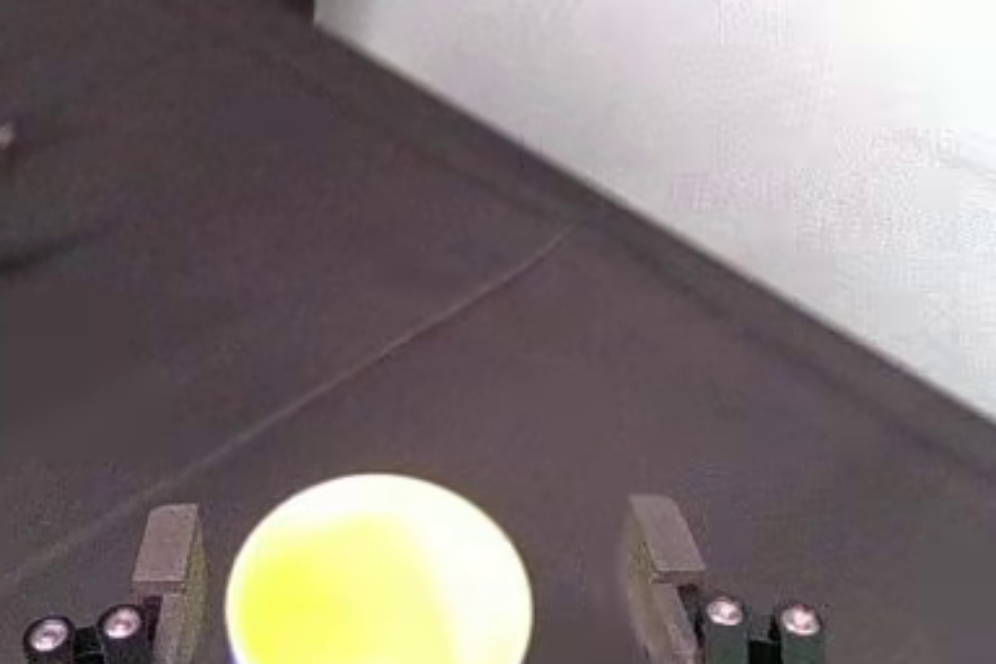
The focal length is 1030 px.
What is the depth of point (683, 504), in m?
0.367
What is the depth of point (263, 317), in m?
0.438
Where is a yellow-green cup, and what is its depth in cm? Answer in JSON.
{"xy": [379, 600], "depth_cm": 23.6}
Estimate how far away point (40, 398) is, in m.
0.398
